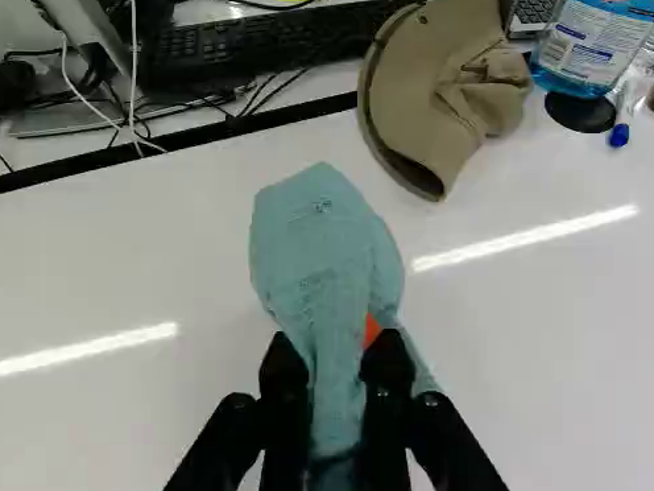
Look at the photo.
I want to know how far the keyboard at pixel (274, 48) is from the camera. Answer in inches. 16.7 in.
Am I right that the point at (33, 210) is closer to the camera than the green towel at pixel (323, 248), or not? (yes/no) no
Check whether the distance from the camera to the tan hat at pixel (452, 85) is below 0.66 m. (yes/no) yes
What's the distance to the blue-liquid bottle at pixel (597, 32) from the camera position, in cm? 33.1 cm from the camera.
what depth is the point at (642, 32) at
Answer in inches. Depth: 12.4 in.
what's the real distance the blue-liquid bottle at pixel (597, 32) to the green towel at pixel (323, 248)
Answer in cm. It comes to 41.3 cm.
